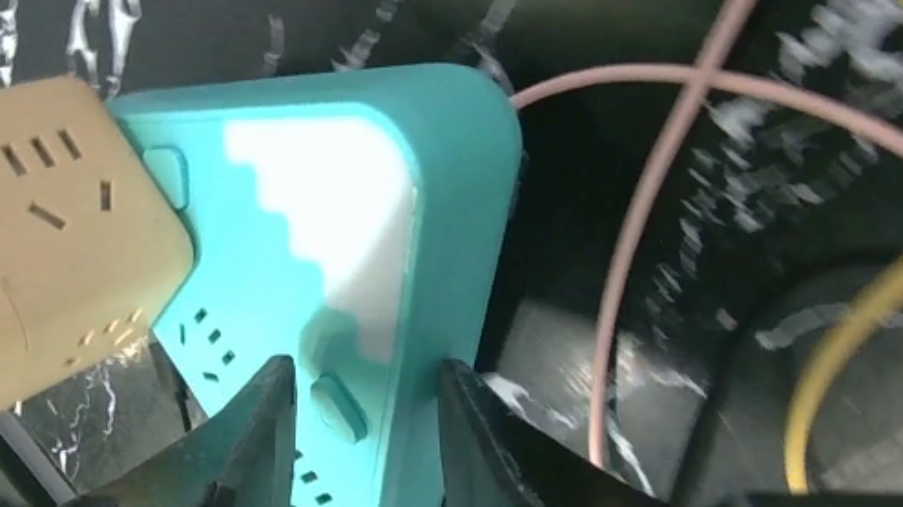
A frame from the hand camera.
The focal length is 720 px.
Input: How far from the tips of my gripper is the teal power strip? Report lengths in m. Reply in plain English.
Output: approx 0.042 m
